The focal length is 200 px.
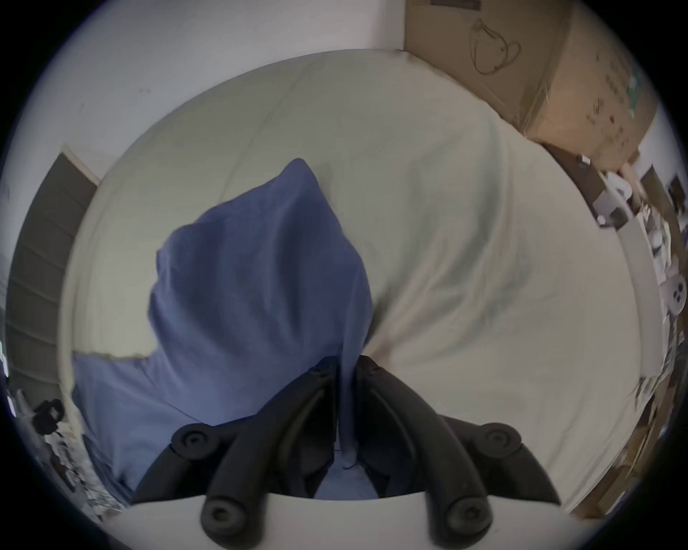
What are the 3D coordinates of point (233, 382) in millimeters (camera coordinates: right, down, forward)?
(-73, 72, 111)

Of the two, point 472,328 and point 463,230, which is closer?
point 472,328

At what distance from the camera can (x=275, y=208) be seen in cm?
14.2

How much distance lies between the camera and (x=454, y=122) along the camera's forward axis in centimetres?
17.6

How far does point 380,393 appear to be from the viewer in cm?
6.9

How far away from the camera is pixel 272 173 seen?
161 mm

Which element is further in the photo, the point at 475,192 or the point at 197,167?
the point at 197,167

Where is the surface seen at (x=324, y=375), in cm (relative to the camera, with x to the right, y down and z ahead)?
(-0.9, 4.4, 8.4)

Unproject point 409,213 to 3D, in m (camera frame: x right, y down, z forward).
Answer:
(0.046, -0.043, 0.134)

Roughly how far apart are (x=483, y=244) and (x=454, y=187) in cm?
5.4

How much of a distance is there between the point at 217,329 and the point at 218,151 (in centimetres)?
21.7

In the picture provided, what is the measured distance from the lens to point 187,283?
130mm

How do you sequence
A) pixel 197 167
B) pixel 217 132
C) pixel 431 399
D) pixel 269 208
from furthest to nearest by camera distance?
pixel 217 132, pixel 197 167, pixel 269 208, pixel 431 399

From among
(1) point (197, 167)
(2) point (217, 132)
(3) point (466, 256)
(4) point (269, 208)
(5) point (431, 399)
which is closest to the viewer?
(5) point (431, 399)

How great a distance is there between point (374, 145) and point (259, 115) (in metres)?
0.19

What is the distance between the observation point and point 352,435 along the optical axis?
8.1 centimetres

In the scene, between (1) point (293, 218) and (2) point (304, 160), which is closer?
(1) point (293, 218)

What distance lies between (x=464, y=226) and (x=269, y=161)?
180 millimetres

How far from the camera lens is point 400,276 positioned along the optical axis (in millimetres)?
121

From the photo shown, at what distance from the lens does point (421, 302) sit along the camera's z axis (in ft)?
0.37

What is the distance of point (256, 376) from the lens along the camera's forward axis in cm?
11.2

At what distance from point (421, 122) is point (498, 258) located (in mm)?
170

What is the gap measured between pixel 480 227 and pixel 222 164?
25.8 cm
